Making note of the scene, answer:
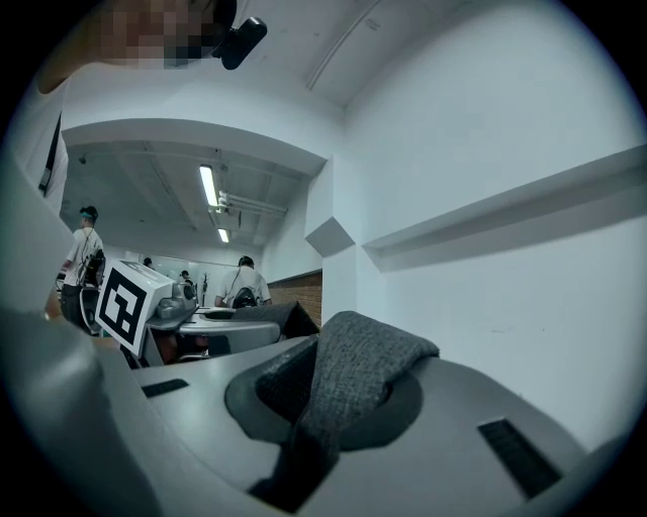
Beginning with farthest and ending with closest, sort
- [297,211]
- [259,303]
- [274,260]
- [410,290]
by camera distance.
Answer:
[274,260] > [297,211] > [259,303] > [410,290]

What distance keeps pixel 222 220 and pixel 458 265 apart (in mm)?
5419

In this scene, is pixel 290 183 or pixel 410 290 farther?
pixel 290 183

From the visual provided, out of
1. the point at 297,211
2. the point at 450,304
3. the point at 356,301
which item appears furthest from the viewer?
the point at 297,211

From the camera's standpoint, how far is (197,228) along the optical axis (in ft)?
16.524

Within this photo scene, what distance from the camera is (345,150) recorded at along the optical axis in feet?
3.946

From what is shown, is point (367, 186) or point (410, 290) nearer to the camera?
point (410, 290)

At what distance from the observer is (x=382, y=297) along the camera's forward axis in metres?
0.878

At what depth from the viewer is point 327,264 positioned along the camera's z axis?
1.205 meters

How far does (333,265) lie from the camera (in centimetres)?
111.4

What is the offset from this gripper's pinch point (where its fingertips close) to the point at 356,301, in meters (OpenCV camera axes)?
(0.197, 0.181, 0.726)

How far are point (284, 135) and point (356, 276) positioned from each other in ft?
3.743

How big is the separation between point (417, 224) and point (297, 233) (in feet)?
6.327

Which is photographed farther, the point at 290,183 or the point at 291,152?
the point at 290,183

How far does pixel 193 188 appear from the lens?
2.983 meters

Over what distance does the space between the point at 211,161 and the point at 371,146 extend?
287.9 cm

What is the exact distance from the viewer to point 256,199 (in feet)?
11.283

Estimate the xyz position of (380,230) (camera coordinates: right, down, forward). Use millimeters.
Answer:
(312, -158, 784)

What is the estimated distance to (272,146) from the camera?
38.46 inches

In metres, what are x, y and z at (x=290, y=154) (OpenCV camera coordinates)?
(-0.253, -0.836, 1.057)

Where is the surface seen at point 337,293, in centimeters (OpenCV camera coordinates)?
(9.9, 22.7, 102.1)

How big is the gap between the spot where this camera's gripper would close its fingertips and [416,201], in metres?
0.730

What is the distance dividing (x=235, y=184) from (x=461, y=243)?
3798 millimetres

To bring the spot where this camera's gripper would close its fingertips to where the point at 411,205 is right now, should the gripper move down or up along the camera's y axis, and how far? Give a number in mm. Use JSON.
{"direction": "up", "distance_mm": 305}

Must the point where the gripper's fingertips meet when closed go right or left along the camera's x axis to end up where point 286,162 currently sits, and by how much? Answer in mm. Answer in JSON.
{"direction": "left", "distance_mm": 294}

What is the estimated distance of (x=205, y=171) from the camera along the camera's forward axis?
212.1 cm

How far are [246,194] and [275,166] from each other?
4.234ft
